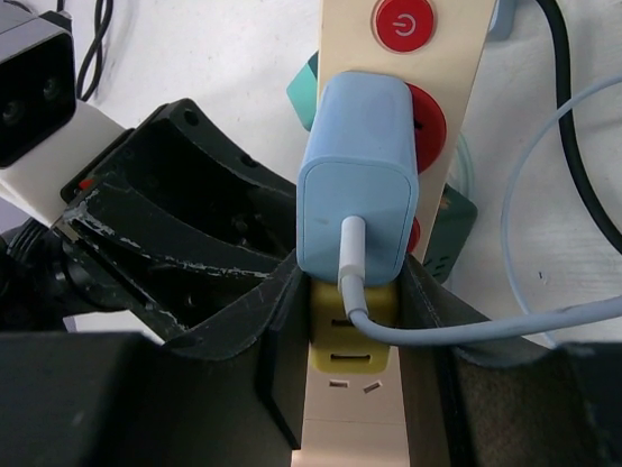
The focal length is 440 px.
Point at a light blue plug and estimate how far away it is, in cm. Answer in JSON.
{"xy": [358, 170], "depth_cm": 10.4}
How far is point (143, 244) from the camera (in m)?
0.157
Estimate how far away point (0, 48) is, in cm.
13.5
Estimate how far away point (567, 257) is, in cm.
24.1
